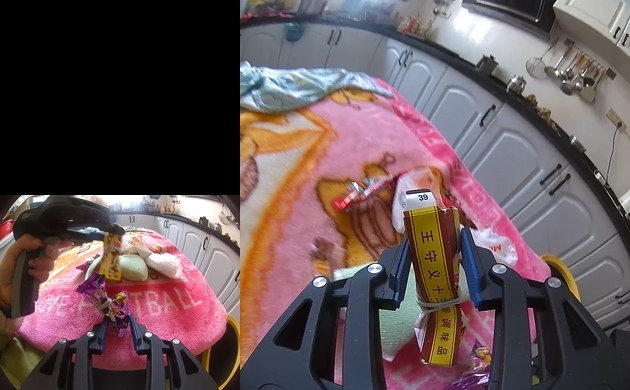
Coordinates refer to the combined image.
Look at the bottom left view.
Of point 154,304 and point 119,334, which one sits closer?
point 119,334

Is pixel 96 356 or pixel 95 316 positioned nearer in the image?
pixel 96 356

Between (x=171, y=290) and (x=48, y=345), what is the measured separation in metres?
0.256

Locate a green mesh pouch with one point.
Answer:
(132, 267)

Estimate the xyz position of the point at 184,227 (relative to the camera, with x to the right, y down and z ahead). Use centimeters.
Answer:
(69.3, -70.9, 63.1)

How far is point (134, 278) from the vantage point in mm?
180

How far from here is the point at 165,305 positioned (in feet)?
0.485

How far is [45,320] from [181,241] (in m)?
1.246

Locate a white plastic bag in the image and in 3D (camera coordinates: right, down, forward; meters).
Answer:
[163,264], at (0.084, -0.055, 0.159)

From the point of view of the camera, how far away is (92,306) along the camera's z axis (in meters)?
0.156

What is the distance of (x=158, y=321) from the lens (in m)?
0.129

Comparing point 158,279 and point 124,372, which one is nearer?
point 124,372

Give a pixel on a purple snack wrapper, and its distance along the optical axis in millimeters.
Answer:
(104, 298), 106 millimeters

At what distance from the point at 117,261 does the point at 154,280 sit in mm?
92

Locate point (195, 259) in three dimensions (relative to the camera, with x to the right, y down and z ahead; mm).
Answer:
(729, -326, 630)

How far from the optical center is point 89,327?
0.130 metres

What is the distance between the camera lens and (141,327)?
0.308 feet

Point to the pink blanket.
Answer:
(158,318)

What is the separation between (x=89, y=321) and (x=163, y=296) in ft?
0.450

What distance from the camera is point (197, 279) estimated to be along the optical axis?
178 millimetres

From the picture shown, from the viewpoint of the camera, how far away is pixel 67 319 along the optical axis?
0.140 meters
